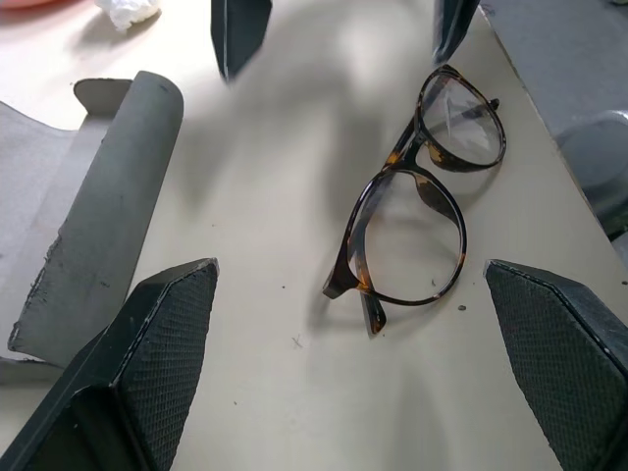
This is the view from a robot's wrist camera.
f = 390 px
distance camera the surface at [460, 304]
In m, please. Approx. 0.137 meters
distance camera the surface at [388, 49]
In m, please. Approx. 0.223 meters
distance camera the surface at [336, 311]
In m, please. Approx. 0.145 meters
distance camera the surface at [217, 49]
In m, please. Approx. 0.139 meters
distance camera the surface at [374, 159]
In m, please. Approx. 0.181 meters
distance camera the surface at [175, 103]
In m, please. Approx. 0.213 meters
